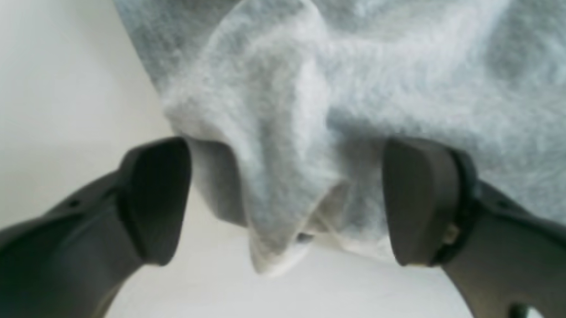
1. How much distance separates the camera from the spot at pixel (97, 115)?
6.6 in
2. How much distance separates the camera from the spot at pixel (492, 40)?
4.5 in
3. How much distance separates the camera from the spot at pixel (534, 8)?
4.4 in
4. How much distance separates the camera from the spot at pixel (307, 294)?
6.4 in
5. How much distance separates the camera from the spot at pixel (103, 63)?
6.6 in
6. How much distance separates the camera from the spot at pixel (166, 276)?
6.8 in
